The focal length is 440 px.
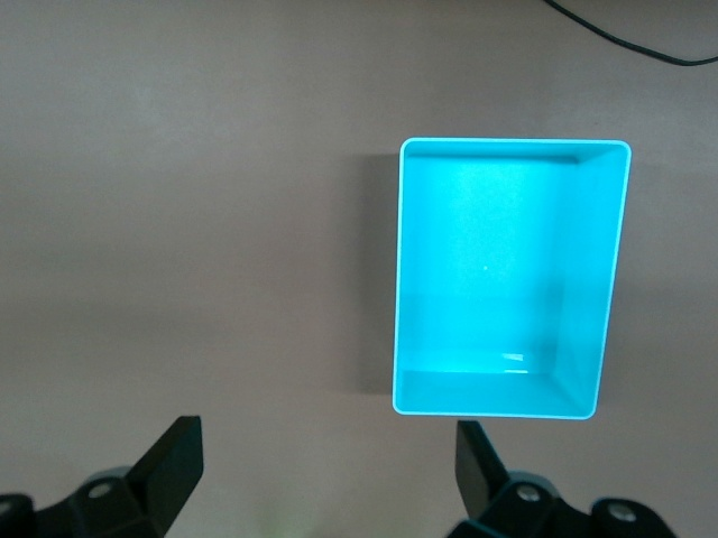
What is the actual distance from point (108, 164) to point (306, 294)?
316mm

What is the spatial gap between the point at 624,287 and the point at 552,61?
307 mm

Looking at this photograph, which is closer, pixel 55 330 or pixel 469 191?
pixel 469 191

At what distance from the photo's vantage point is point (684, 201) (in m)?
0.551

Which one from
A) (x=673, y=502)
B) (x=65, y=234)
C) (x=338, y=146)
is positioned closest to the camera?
(x=338, y=146)

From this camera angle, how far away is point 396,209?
0.569 meters

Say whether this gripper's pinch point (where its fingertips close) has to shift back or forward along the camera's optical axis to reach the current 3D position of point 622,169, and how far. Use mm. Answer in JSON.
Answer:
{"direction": "forward", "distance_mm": 291}

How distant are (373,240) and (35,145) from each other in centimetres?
46.7

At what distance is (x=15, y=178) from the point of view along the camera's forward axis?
583 millimetres

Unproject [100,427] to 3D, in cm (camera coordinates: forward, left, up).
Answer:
(65.9, 40.0, -24.1)

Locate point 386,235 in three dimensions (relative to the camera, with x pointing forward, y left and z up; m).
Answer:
(0.578, -0.033, 0.046)

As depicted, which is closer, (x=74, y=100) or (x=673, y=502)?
(x=74, y=100)

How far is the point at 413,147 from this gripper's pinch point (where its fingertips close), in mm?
392

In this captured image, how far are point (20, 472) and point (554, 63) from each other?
3.201 ft

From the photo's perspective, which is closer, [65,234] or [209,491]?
[65,234]

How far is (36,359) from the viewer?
63.9cm

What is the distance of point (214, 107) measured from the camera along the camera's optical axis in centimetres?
55.2

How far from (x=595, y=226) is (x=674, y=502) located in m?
0.460

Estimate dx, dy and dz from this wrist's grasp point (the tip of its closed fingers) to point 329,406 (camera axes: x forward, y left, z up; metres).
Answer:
(0.470, 0.037, -0.139)

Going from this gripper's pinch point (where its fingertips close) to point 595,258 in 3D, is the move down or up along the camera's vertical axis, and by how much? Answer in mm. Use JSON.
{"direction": "up", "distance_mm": 74}

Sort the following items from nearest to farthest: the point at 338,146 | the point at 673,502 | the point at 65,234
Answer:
the point at 338,146 < the point at 65,234 < the point at 673,502

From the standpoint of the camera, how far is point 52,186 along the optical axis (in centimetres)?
58.3

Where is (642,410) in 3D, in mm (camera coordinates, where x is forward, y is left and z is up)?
(613, -400, -200)

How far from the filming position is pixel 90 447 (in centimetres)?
66.7

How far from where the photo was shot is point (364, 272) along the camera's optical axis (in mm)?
590

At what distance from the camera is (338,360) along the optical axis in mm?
618
